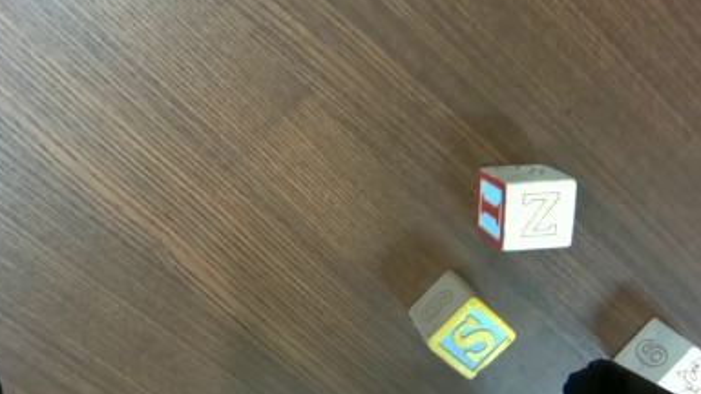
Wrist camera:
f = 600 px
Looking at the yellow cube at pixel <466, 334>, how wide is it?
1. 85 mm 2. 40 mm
2. 40 mm

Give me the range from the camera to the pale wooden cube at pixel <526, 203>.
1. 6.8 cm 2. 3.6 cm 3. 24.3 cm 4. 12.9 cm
3. 24.3 cm

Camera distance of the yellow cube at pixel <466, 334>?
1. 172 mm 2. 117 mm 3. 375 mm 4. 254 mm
4. 254 mm

